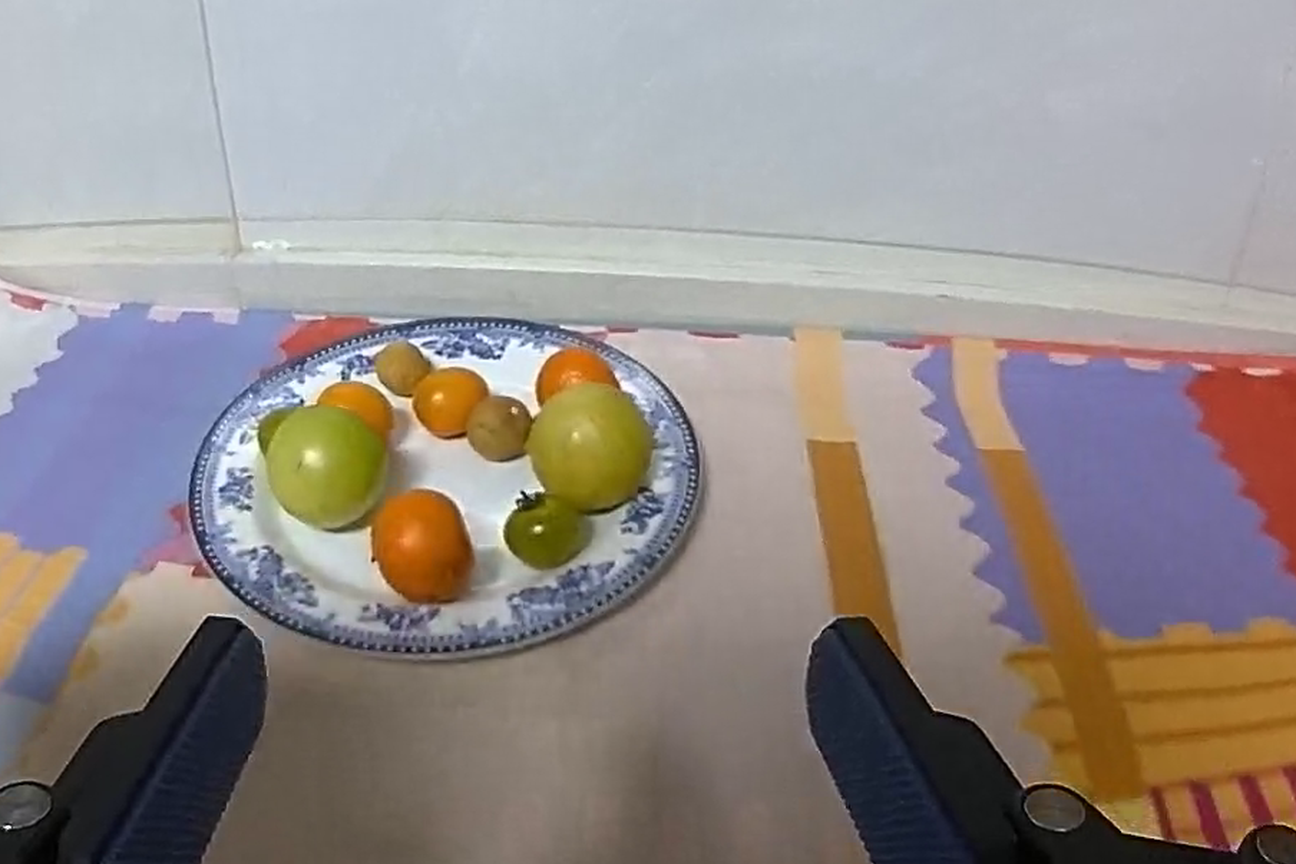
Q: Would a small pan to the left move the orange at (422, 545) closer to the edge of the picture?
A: No.
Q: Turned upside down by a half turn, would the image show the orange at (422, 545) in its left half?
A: No.
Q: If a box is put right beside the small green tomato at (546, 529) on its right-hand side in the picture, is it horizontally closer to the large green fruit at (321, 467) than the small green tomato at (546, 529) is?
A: No.
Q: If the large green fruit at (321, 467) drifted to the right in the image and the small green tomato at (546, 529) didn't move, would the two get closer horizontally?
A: Yes.
